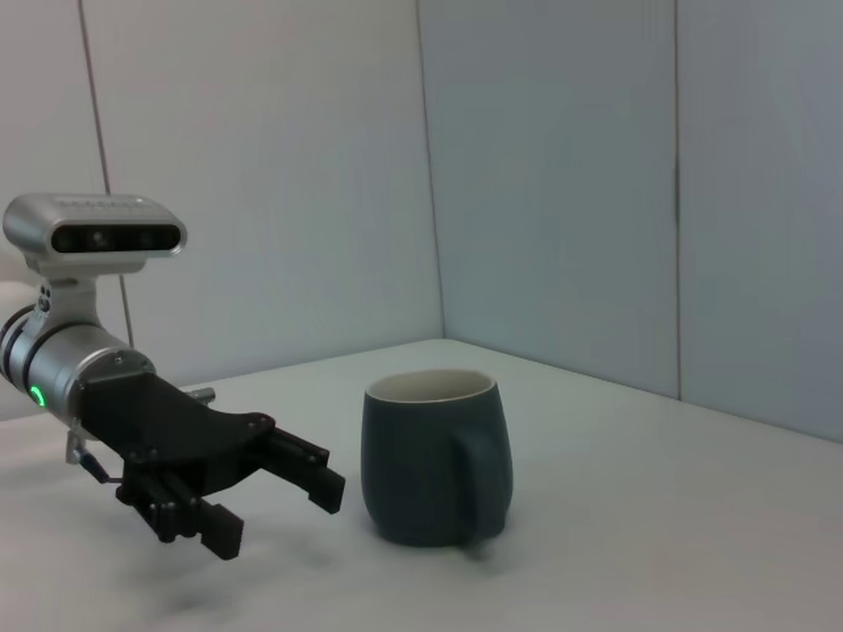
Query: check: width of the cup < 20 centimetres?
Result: yep
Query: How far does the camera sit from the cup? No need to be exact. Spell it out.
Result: forty-four centimetres
